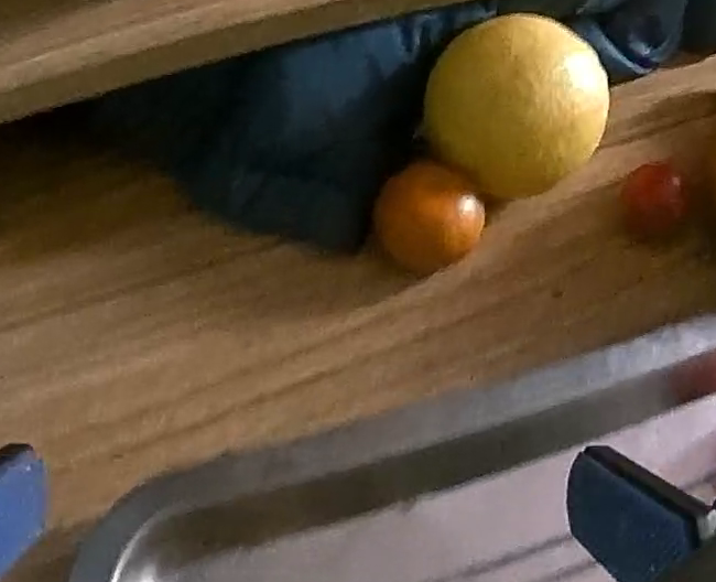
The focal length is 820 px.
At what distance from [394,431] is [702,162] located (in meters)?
0.16

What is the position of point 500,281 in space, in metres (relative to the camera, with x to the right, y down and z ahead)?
(0.044, -0.003, 0.250)

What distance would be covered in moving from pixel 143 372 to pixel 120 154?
82 millimetres

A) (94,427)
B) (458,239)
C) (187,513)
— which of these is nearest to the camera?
(187,513)

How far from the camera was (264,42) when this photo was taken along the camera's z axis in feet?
0.73

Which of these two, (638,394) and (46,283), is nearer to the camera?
(638,394)

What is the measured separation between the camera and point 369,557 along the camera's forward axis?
20.1 centimetres

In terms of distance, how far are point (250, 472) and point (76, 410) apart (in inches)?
2.32

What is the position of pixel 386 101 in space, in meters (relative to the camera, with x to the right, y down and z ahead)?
(0.009, -0.057, 0.244)

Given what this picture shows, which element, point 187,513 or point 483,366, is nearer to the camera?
point 187,513

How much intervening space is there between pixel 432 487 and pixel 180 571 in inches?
2.70

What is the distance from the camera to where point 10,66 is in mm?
201

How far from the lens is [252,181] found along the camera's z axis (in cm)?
24.5

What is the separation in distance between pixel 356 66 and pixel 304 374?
92 millimetres

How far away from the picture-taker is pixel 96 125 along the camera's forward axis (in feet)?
0.82

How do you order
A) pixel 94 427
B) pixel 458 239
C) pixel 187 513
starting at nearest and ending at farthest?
pixel 187 513 < pixel 94 427 < pixel 458 239

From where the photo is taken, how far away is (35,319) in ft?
0.77

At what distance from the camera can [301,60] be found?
0.23 metres

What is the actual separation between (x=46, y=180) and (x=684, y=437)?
0.22 m

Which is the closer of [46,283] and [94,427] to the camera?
[94,427]

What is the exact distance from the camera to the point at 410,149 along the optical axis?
25.6cm

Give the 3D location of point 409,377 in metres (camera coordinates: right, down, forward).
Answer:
(0.015, 0.025, 0.233)

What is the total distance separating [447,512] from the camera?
0.685ft
